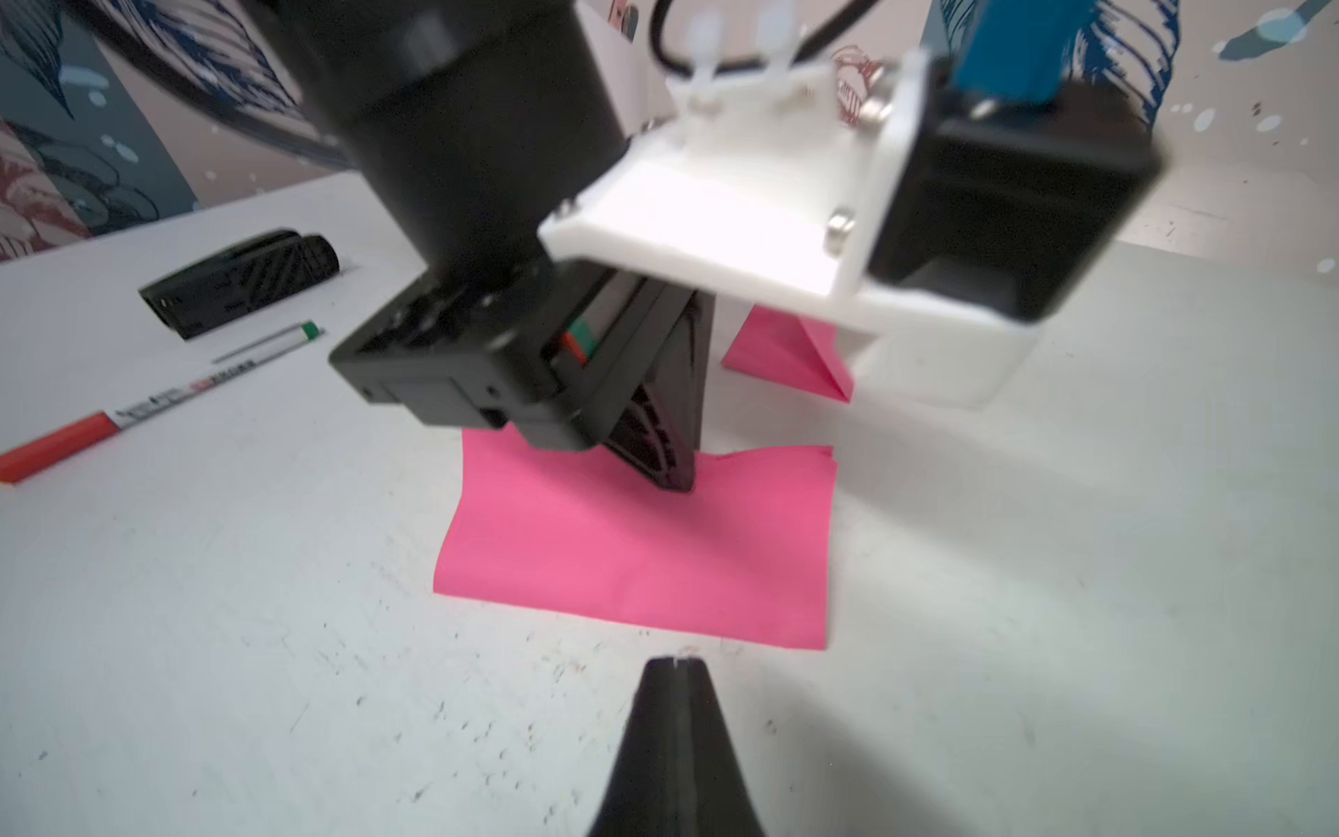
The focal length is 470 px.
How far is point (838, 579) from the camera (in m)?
0.186
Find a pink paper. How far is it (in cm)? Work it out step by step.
Pixel: (565, 536)
Endpoints: (452, 523), (828, 548)
Apparent size = sqrt((828 - 452)^2 + (548 - 523)^2) = 377 px
Physical size ≈ 15.2 cm
Distance from the camera = focal length * physical size / apparent size = 470 * 15.2 / 377 = 18.9 cm
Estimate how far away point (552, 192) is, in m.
0.096
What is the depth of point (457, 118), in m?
0.086
